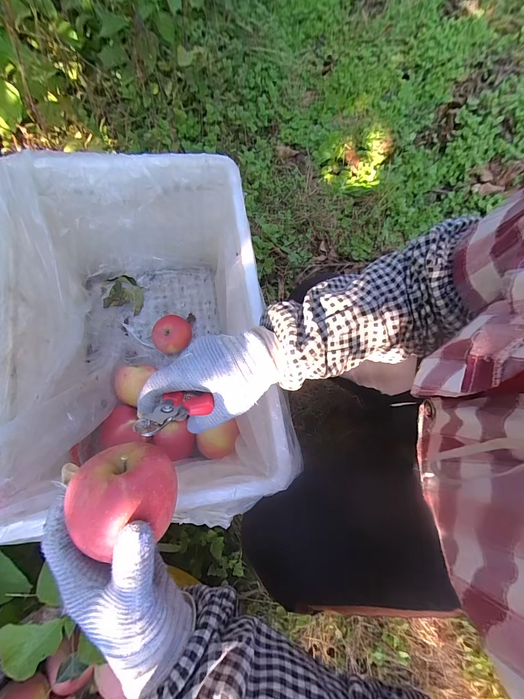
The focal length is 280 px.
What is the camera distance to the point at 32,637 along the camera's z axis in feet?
0.807

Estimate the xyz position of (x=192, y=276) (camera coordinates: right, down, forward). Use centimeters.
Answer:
(-16.9, -16.7, 66.4)

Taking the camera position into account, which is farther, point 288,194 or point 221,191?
point 288,194

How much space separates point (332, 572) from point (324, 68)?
1.351m

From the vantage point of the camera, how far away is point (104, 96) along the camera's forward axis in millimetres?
808

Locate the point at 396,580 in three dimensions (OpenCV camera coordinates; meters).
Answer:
(0.150, 0.266, 0.323)

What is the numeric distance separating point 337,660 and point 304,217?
0.956m

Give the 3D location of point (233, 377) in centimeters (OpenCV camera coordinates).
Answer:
(-2.9, 2.9, 26.4)

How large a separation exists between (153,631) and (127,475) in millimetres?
101

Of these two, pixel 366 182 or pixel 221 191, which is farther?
pixel 366 182

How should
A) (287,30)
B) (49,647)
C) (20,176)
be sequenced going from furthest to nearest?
(287,30) → (20,176) → (49,647)

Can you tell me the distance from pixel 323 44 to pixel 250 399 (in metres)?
1.350

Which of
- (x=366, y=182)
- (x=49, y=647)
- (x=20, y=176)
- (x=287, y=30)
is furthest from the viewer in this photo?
(x=287, y=30)

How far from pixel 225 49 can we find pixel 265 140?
0.305m

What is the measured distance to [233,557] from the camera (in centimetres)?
46.1

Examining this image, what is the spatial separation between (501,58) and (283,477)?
1476 millimetres

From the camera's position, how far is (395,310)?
12.57 inches

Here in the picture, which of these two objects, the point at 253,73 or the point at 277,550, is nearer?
the point at 277,550

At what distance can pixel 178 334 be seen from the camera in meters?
0.558

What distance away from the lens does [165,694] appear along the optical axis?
6.28 inches

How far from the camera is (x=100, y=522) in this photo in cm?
17.0

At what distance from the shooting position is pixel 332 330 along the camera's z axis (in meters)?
0.308

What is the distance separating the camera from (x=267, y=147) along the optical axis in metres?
0.856
